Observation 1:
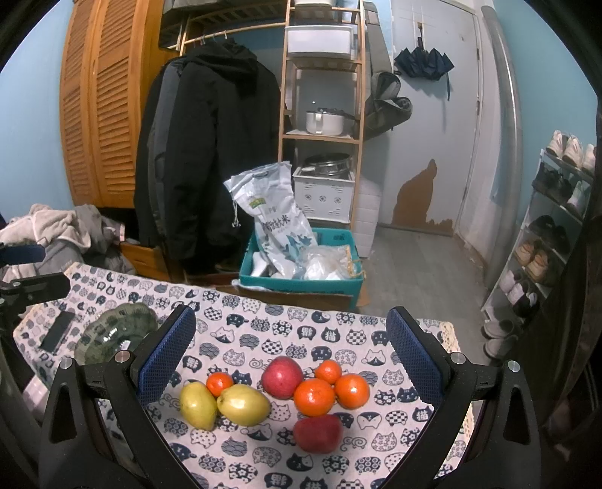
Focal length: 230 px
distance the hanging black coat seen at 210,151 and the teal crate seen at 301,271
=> 45.4 cm.
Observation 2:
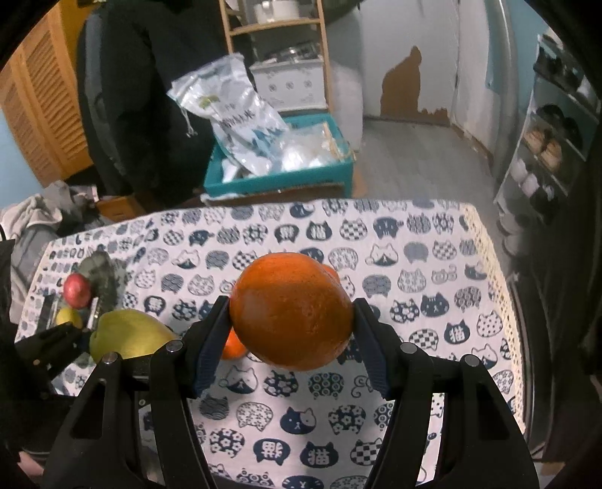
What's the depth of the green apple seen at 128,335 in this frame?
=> 11.8 cm.
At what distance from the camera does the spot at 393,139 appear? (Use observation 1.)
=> 135.0 cm.
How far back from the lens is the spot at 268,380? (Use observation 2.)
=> 24.1 cm.
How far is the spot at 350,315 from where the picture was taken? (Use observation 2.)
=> 10.1 cm.
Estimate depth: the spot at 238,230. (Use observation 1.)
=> 74.8 cm.
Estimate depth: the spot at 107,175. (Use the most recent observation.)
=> 59.0 cm.
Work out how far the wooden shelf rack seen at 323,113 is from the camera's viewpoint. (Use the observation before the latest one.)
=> 72.3 cm.
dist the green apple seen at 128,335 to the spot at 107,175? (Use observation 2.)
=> 76.6 cm.
